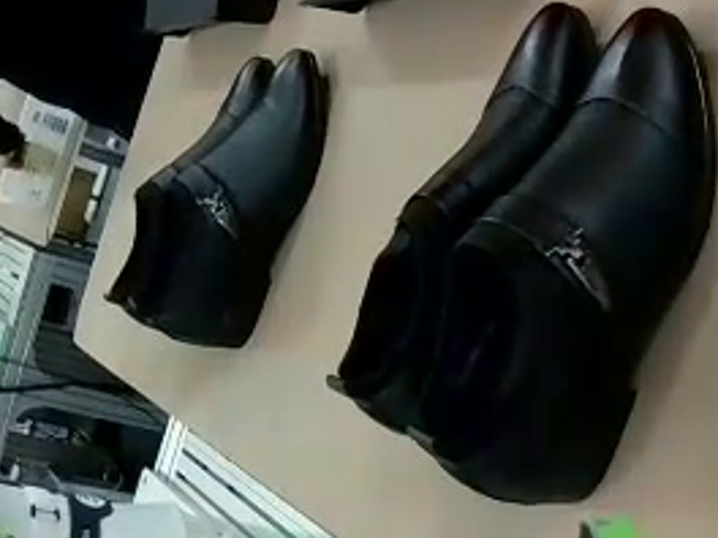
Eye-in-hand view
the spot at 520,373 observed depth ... 0.460 m
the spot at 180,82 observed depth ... 1.150 m
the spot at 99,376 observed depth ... 2.127 m
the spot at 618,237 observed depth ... 0.469 m
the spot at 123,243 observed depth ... 1.164 m
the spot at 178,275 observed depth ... 0.818 m
